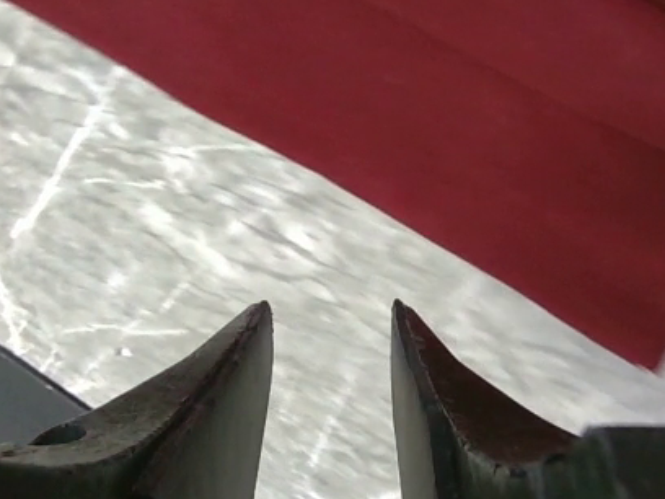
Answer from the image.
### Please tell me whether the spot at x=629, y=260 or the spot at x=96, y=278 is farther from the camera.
The spot at x=96, y=278.

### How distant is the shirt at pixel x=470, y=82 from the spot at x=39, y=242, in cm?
24.0 cm.

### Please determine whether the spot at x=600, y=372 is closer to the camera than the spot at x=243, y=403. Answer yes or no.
No.

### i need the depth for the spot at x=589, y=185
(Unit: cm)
18.1 cm.

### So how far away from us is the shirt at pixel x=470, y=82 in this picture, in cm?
18.3 cm.

